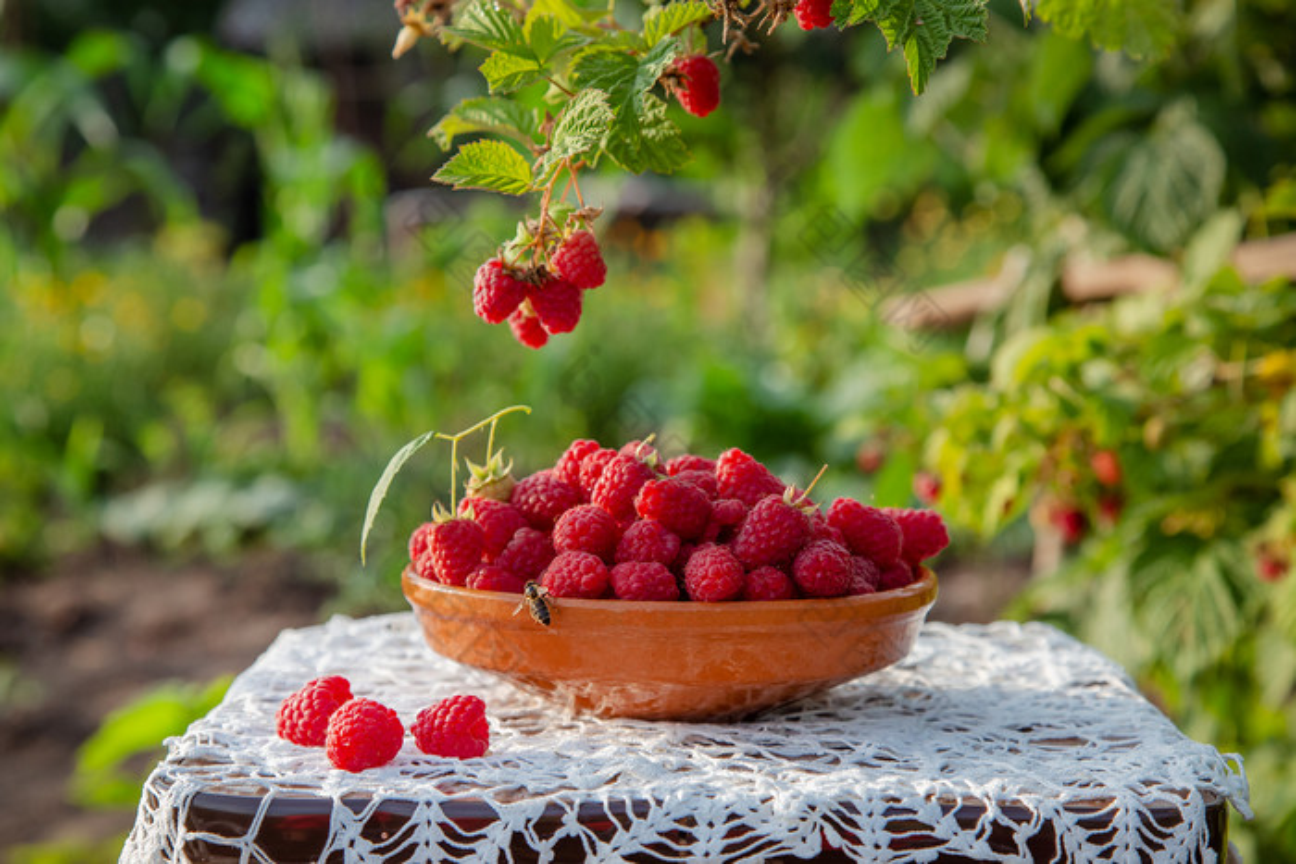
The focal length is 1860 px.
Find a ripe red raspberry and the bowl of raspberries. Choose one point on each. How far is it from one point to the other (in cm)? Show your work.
Ripe red raspberry: pixel (363, 735), depth ≈ 55.4 cm
Bowl of raspberries: pixel (669, 585), depth ≈ 57.6 cm
Difference across the image ≈ 10.1 cm
Depth difference = 57.6 - 55.4 = 2.2 cm
Straight-line distance = √(difference across the image² + depth difference²) = √(10.1² + 2.2²) = 10.3 cm
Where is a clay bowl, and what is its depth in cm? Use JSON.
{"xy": [672, 648], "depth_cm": 57.3}
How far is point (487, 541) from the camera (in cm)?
60.4
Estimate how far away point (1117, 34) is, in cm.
66.5
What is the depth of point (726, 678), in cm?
57.9
